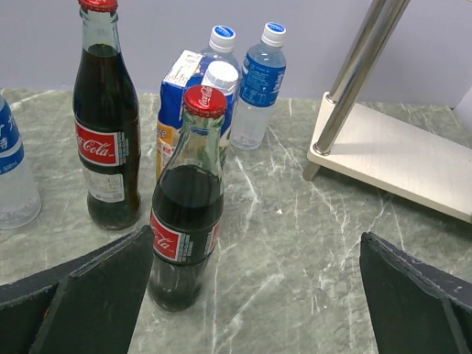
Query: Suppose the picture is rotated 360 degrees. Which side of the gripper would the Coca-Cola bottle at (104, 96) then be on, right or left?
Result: Left
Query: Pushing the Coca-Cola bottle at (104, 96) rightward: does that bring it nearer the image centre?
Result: Yes
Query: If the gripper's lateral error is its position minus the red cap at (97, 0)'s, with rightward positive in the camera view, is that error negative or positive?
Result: Positive
